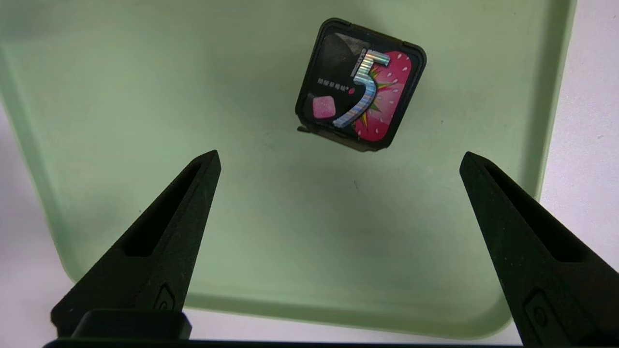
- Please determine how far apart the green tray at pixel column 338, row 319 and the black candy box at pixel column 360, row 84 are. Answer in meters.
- 0.202 m or so.
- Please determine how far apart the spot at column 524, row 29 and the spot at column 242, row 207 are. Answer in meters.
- 0.211 m or so.
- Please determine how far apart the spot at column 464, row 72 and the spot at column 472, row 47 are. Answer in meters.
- 0.014 m or so.
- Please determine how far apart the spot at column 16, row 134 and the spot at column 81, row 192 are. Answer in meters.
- 0.067 m or so.
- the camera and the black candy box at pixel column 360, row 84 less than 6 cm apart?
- Nope.
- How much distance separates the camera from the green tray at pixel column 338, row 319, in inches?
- Somewhere near 9.9 in.
